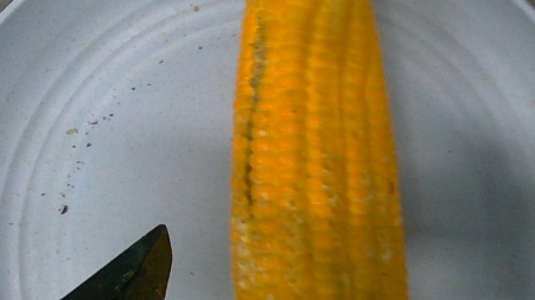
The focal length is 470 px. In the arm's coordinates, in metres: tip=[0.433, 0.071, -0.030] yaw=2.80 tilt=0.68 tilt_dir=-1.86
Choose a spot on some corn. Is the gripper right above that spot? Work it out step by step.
Corn: at (316, 223)
Going straight down, the gripper lands at: (352, 232)
Offset right in the picture ≈ -0.009 m
Offset up in the picture ≈ 0.002 m
Picture right, in the arm's axes = (cos(yaw), sin(yaw)) = (cos(2.80), sin(2.80)) = (-0.942, 0.335)
Picture up, in the arm's axes = (-sin(yaw), cos(yaw)) = (-0.335, -0.942)
Move = offset right × picture right + offset up × picture up = -0.009 × (-0.942, 0.335) + 0.002 × (-0.335, -0.942) = (0.008, -0.005) m
New position = tip + move = (0.433, 0.071) + (0.008, -0.005) = (0.441, 0.066) m
Distance to move = √(0.008² + (-0.005)²) = 0.009 m
Lined up (within 0.02 m)? 0.009 < 0.02, so yes
